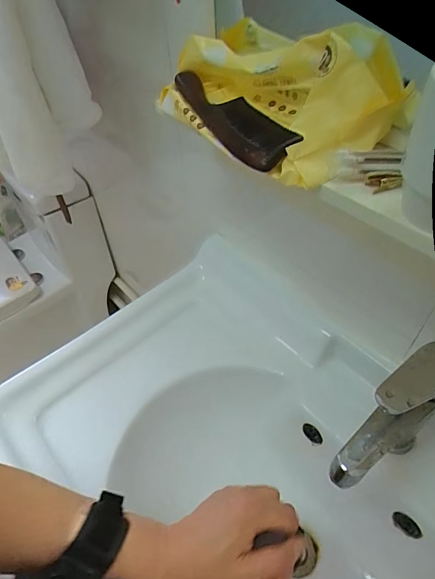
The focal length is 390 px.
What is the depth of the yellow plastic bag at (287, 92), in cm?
37.5
